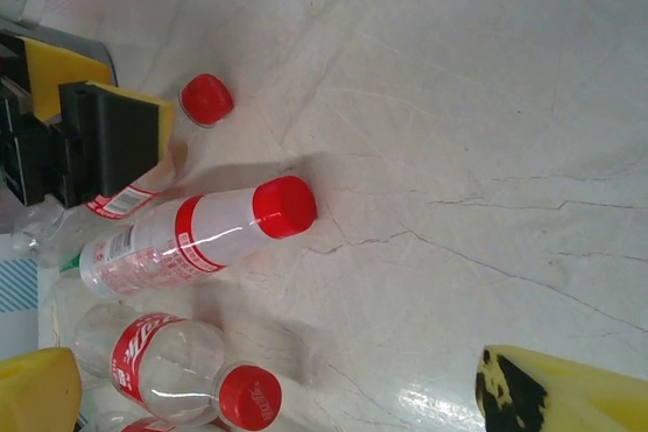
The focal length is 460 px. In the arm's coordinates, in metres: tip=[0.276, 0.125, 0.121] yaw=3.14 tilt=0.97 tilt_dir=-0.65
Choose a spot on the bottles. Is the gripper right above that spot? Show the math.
Bottles: pixel (182, 365)
Going straight down, the gripper lands at: (511, 305)
Gap right in the image ~ -0.170 m
Gap up in the image ~ -0.050 m
Image right, in the arm's axes = (cos(yaw), sin(yaw)) = (cos(3.14), sin(3.14)) = (-1.000, 0.002)
Image up, in the arm's axes = (-sin(yaw), cos(yaw)) = (-0.002, -1.000)
Move = gap right * image right + gap up * image up = -0.170 * (-1.000, 0.002) + (-0.050) * (-0.002, -1.000) = (0.170, 0.050) m
Target = tip + move = (0.276, 0.125) + (0.170, 0.050) = (0.446, 0.175) m
Distance to move = sqrt(0.170**2 + 0.050**2) = 0.177 m
Lined up (within 0.02 m)? 0.177 >= 0.02, so no
